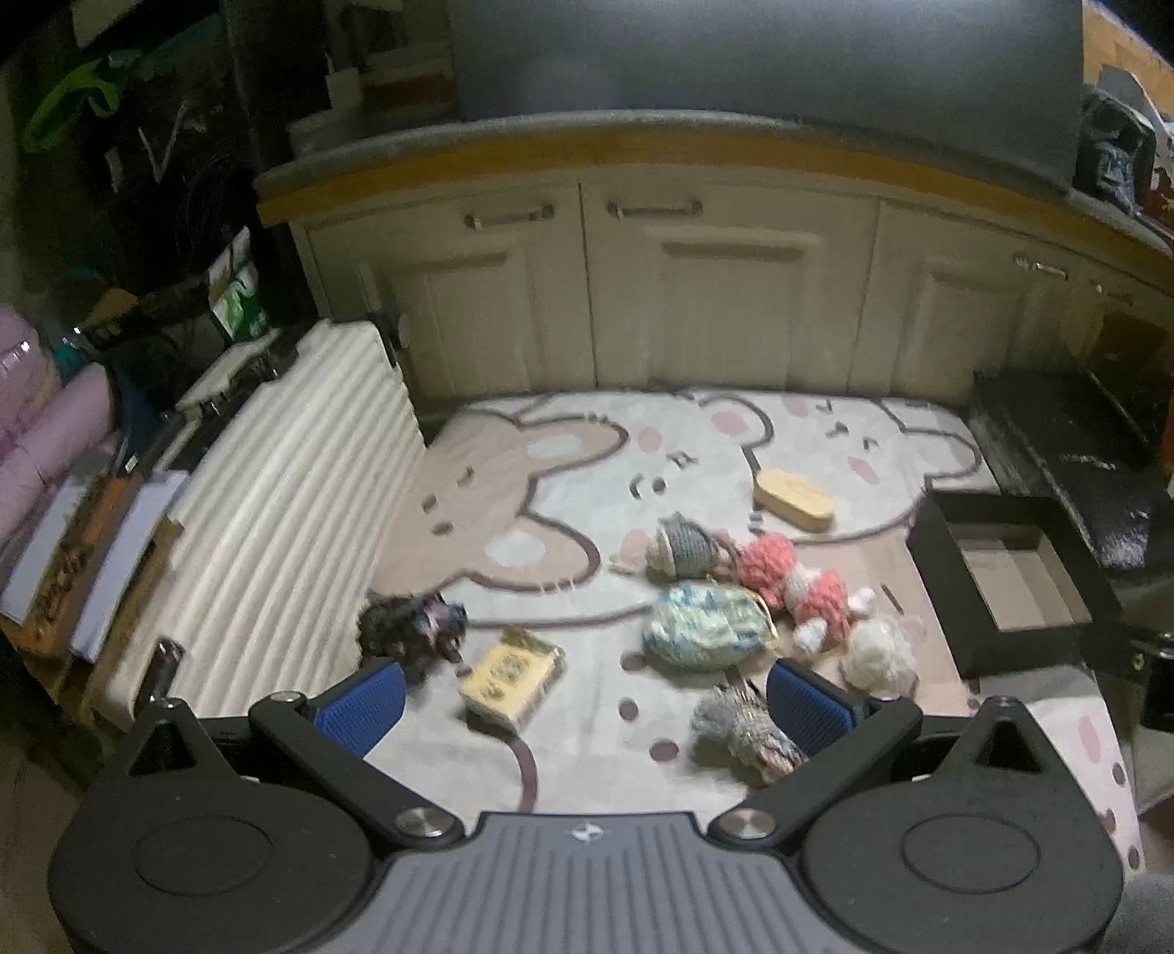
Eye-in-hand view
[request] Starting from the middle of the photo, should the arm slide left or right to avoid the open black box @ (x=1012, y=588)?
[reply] Left
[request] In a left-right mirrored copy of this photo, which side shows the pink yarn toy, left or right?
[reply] Left
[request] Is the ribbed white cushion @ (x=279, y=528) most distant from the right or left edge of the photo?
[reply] Right
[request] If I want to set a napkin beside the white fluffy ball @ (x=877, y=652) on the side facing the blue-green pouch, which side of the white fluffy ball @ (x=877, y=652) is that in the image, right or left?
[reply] Left
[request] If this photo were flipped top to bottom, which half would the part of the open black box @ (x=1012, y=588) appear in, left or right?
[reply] Right
